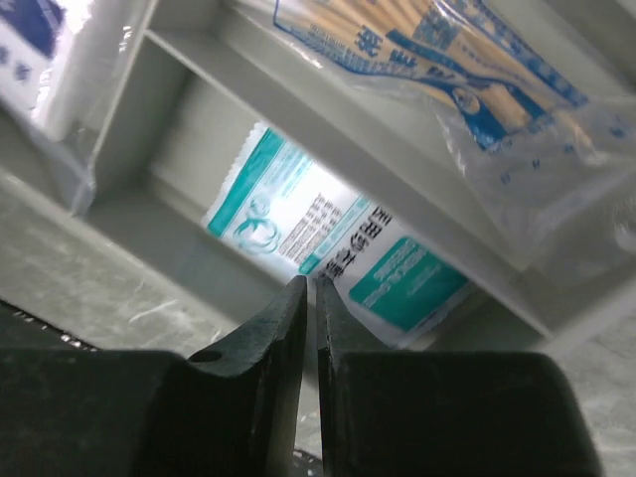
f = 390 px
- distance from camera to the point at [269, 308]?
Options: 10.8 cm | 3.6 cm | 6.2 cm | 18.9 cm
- 10.8 cm
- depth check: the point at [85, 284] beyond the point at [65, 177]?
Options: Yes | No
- Yes
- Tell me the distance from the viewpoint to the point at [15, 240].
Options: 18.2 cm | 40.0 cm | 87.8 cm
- 18.2 cm
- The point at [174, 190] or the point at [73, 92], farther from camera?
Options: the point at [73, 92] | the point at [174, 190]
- the point at [174, 190]
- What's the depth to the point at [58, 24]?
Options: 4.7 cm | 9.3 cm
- 9.3 cm
